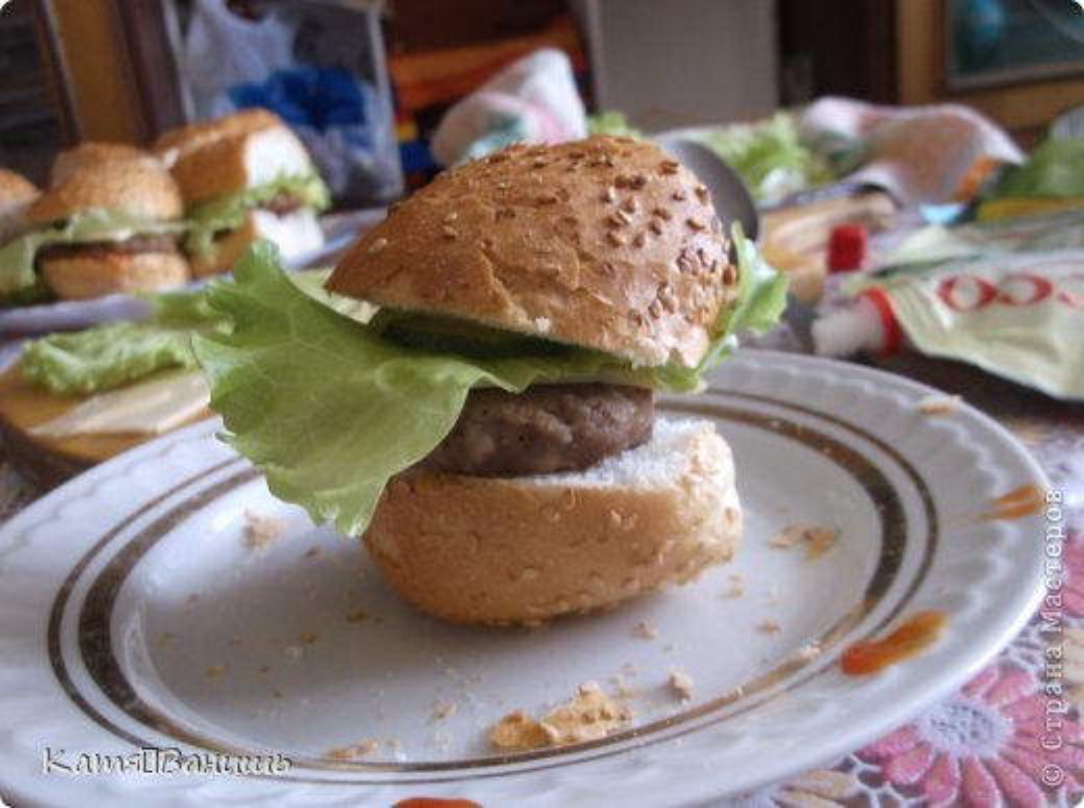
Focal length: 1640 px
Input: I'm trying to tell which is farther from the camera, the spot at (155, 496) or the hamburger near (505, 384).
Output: As for the spot at (155, 496) and the hamburger near (505, 384), the farther away is the spot at (155, 496).
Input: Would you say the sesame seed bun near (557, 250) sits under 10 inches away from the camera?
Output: no
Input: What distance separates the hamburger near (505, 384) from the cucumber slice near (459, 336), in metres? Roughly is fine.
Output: The straight-line distance between the hamburger near (505, 384) and the cucumber slice near (459, 336) is 0.02 metres.
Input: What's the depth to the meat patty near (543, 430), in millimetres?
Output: The depth of the meat patty near (543, 430) is 369 millimetres.
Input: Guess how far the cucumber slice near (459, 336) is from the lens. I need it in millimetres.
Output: The cucumber slice near (459, 336) has a depth from the camera of 373 millimetres.
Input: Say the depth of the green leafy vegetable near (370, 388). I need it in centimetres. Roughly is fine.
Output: The camera is separated from the green leafy vegetable near (370, 388) by 35 centimetres.
